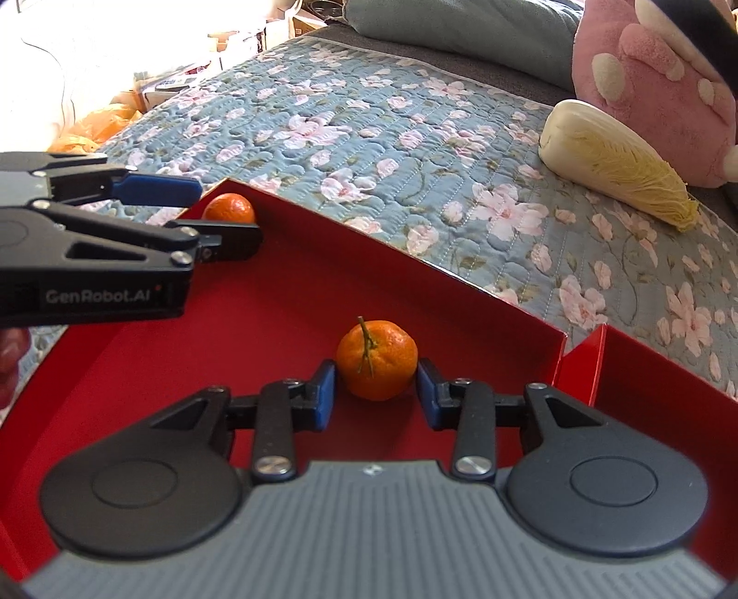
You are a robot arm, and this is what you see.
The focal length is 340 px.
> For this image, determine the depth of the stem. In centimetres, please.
13.5 cm
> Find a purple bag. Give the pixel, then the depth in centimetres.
I don't see the purple bag anywhere in the frame.
